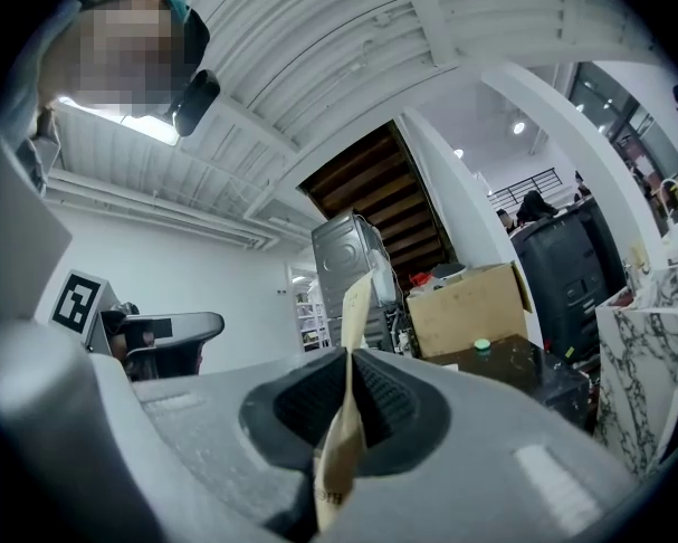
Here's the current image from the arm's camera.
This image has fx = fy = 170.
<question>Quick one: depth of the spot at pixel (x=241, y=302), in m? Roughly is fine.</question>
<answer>2.31 m</answer>
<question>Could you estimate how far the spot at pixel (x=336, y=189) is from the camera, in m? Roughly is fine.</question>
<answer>2.04 m</answer>
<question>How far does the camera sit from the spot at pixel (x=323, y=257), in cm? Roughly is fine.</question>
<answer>148 cm</answer>
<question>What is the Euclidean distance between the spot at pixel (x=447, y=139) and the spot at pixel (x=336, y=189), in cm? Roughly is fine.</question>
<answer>371 cm</answer>
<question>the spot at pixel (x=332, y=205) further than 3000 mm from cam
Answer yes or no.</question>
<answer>No</answer>
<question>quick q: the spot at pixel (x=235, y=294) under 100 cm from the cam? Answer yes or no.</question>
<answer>No</answer>
